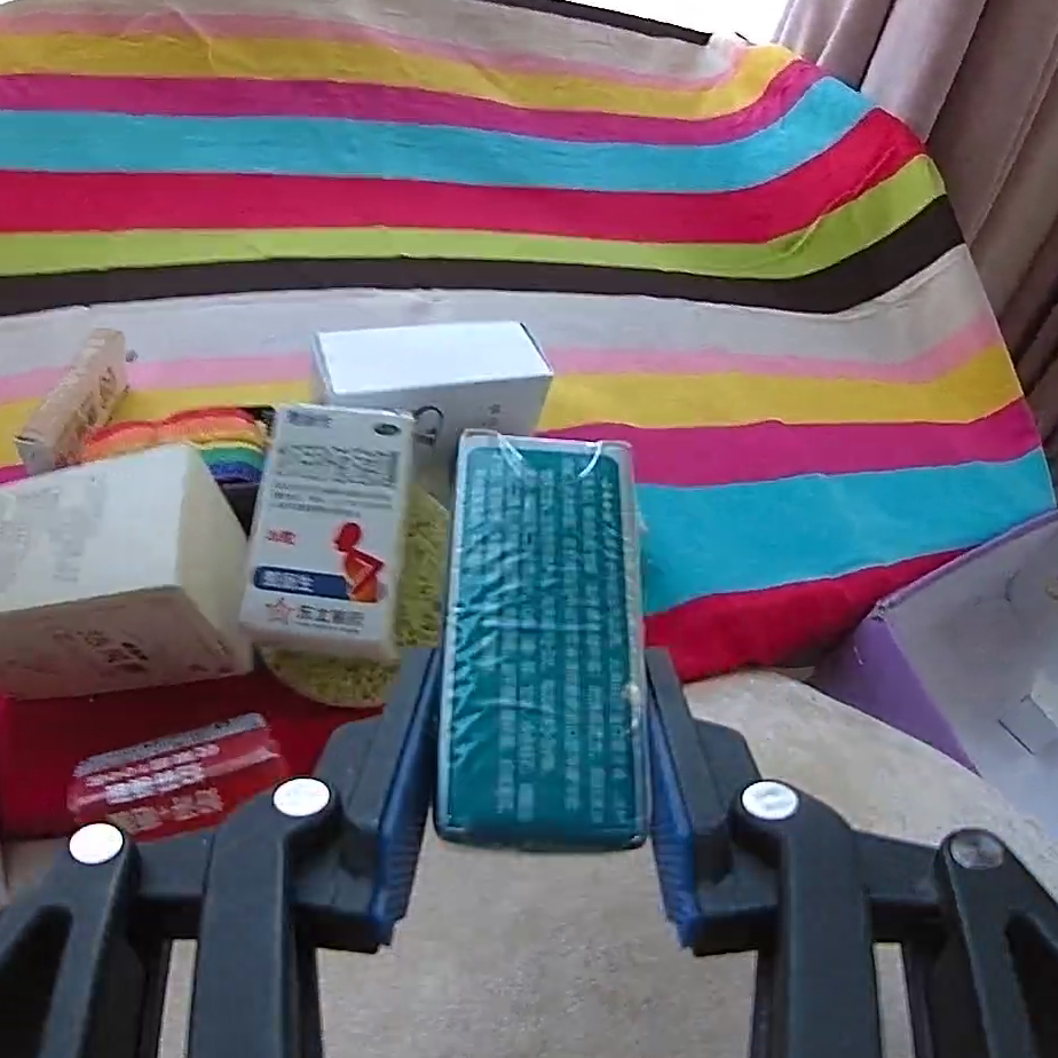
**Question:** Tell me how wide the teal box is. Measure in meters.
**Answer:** To fit around the teal box, the fingers should spread 0.029 metres.

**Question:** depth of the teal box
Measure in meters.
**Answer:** The teal box sits 0.100 metres from the camera.

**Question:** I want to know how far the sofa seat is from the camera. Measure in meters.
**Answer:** The scene depth at the sofa seat is 0.118 metres.

